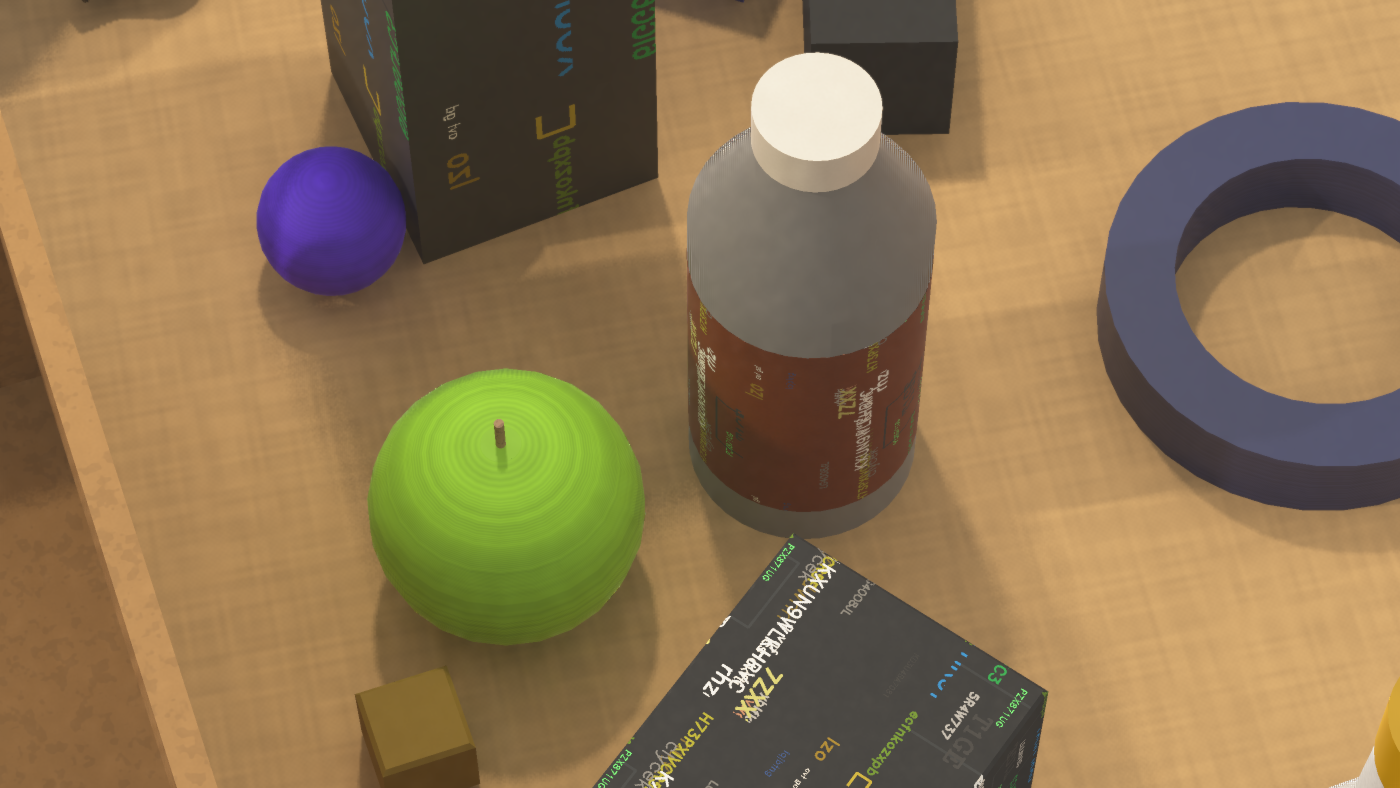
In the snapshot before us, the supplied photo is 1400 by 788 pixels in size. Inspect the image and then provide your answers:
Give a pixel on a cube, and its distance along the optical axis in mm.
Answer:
(418, 733), 933 mm

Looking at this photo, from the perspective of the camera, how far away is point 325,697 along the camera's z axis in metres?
0.965

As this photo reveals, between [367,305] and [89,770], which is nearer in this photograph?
[89,770]

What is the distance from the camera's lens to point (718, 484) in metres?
0.982

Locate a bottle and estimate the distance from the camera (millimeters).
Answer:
[807, 306], 892 millimeters

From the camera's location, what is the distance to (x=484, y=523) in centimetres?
92.2

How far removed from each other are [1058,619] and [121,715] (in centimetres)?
24.0

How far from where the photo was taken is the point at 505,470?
0.925 meters

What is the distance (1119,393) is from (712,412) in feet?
0.396

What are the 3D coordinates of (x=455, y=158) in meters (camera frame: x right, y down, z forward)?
(-0.064, -0.062, 0.993)

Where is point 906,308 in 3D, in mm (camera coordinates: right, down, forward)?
(49, -20, 907)

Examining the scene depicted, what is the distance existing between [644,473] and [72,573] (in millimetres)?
151

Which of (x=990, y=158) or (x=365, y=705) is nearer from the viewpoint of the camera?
(x=365, y=705)

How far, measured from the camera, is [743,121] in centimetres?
105.3

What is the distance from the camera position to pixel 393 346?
40.03 inches

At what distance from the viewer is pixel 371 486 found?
37.28 inches

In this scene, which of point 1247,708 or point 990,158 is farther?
point 990,158

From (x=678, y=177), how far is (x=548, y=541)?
156 mm

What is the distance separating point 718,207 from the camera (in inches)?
35.27
